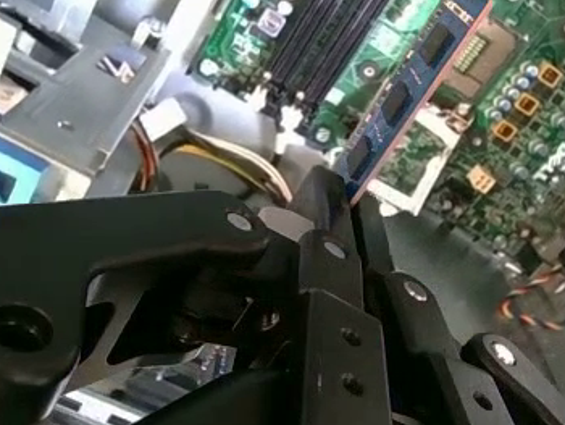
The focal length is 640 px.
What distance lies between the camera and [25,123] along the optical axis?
0.716ft

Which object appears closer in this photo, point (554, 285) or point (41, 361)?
point (41, 361)

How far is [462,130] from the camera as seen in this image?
0.349 meters

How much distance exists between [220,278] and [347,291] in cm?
2.1

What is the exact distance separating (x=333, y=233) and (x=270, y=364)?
0.034 meters

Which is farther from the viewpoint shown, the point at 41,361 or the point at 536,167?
the point at 536,167

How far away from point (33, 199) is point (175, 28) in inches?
6.21

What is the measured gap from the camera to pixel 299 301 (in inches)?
3.88

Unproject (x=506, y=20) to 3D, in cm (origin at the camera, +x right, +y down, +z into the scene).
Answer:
(11.6, -9.9, 32.7)

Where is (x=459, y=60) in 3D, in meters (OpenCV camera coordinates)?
(0.094, -0.080, 0.336)

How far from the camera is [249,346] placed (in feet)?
0.357

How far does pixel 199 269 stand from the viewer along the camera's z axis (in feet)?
0.335

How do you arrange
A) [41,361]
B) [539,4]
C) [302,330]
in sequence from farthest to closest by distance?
[539,4] → [302,330] → [41,361]

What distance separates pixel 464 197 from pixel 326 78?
0.365 feet

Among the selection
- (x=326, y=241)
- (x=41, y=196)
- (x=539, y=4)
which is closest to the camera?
(x=326, y=241)

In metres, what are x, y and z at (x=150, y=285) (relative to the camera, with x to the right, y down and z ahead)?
(-0.020, 0.011, 0.096)

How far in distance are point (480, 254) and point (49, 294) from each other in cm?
35.2

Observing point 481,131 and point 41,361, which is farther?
point 481,131

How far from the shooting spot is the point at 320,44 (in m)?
0.330

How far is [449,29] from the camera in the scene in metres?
0.139

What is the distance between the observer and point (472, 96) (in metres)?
0.343

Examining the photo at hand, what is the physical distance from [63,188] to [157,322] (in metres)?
0.126

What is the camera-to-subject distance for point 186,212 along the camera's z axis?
105 millimetres
